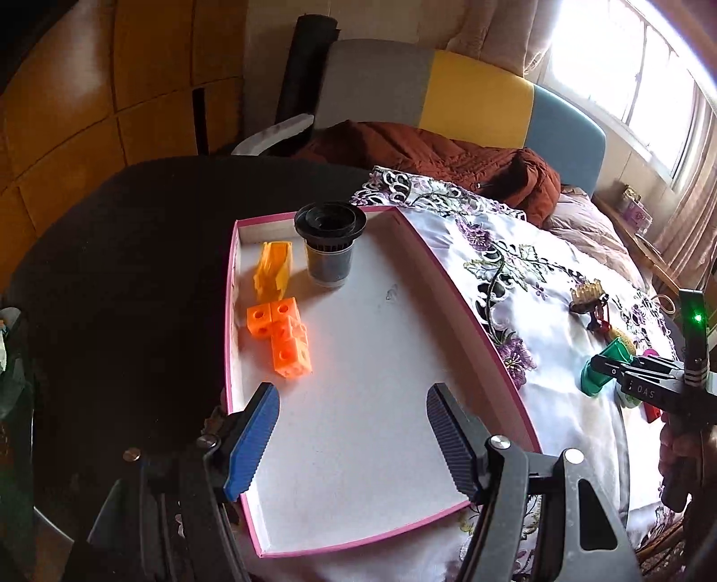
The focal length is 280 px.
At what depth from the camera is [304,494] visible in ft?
0.47

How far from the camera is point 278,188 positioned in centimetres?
38.1

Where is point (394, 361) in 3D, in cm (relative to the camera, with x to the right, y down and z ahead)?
(3.3, 3.8, 21.1)

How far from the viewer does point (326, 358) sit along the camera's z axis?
20.6 cm

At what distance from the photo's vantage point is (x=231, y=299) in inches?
8.30

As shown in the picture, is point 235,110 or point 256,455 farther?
point 235,110

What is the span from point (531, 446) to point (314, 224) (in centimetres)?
23.6

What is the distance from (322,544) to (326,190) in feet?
1.37

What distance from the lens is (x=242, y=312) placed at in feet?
0.73

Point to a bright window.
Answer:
[636, 72]

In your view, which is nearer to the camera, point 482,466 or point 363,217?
point 482,466

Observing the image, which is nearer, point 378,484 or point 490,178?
point 378,484

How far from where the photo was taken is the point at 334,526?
13.0 centimetres

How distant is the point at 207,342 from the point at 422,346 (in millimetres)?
180

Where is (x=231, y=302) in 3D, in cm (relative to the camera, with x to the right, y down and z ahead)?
(-9.7, -0.8, 20.6)

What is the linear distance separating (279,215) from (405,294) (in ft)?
0.52

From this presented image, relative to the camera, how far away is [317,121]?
32.45 inches

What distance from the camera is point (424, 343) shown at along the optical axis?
0.735 ft
